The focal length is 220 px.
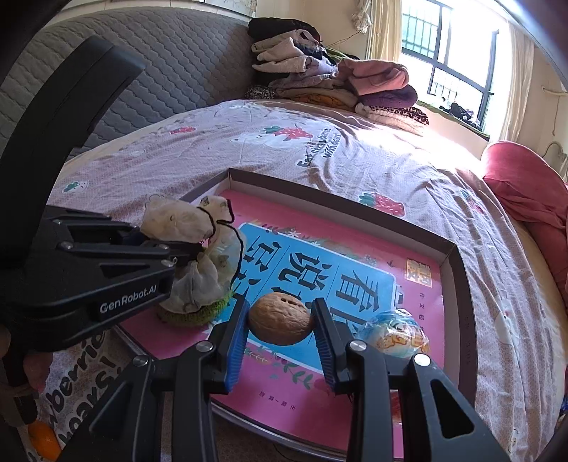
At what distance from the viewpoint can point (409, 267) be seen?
0.199 meters

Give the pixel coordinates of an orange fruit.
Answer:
(44, 442)

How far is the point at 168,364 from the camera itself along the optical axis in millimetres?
67

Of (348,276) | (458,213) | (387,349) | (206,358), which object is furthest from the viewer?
(458,213)

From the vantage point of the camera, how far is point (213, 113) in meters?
0.571

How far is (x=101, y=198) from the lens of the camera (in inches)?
9.65

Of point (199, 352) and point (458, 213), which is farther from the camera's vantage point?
point (458, 213)

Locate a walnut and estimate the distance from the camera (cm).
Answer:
(280, 322), 9.9 cm

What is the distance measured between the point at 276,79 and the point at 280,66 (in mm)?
114

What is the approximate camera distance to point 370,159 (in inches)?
15.47

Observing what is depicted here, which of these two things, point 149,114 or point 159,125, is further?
point 149,114

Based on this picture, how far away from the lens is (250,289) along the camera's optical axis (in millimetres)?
171

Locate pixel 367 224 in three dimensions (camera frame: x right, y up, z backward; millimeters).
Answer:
(96, 27, -229)

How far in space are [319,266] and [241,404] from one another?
0.131 metres

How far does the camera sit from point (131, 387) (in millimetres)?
49

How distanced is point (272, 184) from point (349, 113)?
0.885m

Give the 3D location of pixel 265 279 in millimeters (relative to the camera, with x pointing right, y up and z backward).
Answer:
(-14, -25, -179)

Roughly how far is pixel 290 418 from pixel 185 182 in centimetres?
28.6

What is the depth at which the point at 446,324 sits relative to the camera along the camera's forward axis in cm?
14.8
